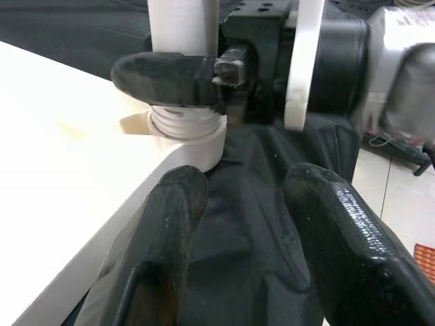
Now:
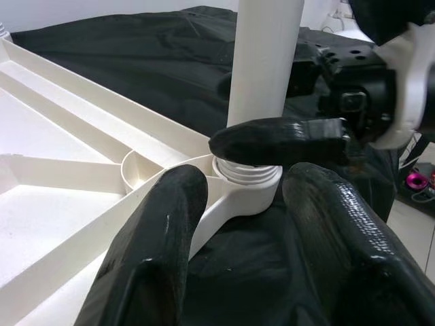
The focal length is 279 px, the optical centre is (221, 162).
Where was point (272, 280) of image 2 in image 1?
[238, 248]
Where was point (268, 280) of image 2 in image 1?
[233, 249]
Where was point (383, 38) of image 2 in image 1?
out of view
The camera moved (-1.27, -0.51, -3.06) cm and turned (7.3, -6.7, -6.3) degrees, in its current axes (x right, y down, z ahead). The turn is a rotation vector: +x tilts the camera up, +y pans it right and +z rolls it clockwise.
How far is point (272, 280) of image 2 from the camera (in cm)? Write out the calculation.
In image 1: (238, 248)
Lens distortion: small
Corrected for the turn = (238, 248) rotated by (-7.3, 6.7, 6.3) degrees = (261, 293)
Disparity in y = 293 - 280 = 13 px
Pixels from centre = 293 - 162 = 131 px
Depth = (focal length * move down - pixels from centre * move ahead) / disparity = (279 * (-0.51) - 131 * (-3.06)) / 13 = (-142.29 - (-400.86)) / 13 = 258.57 / 13 = 19.9 cm
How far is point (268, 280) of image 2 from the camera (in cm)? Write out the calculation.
In image 1: (233, 249)
Lens distortion: small
Corrected for the turn = (233, 249) rotated by (-7.3, 6.7, 6.3) degrees = (255, 294)
Disparity in y = 294 - 280 = 14 px
Pixels from centre = 294 - 162 = 132 px
Depth = (focal length * move down - pixels from centre * move ahead) / disparity = (279 * (-0.51) - 132 * (-3.06)) / 14 = (-142.29 - (-403.92)) / 14 = 261.63 / 14 = 18.7 cm
